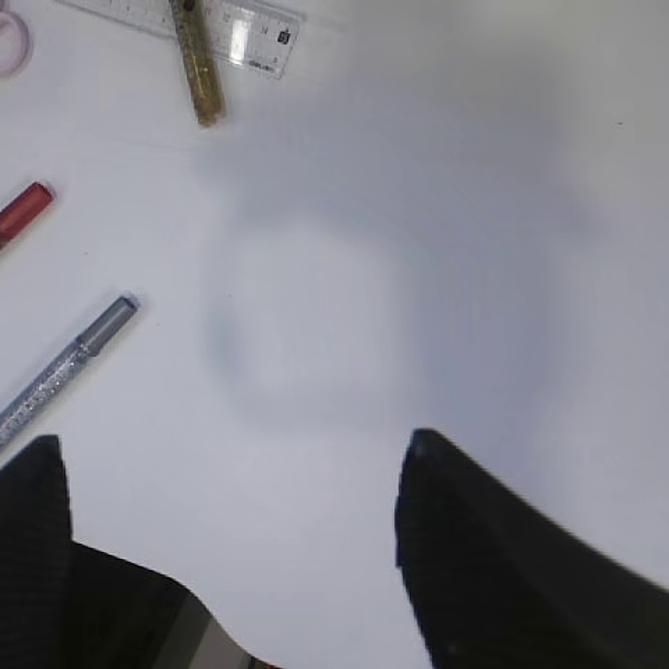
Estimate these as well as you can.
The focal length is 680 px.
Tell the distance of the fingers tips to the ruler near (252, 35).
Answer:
Around 26.3 cm.
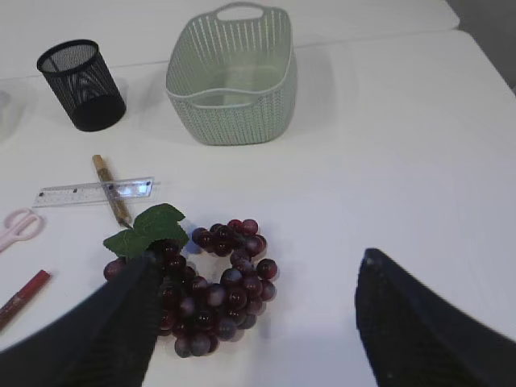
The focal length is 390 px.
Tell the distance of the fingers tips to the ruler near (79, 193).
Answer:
Around 42.5 cm.
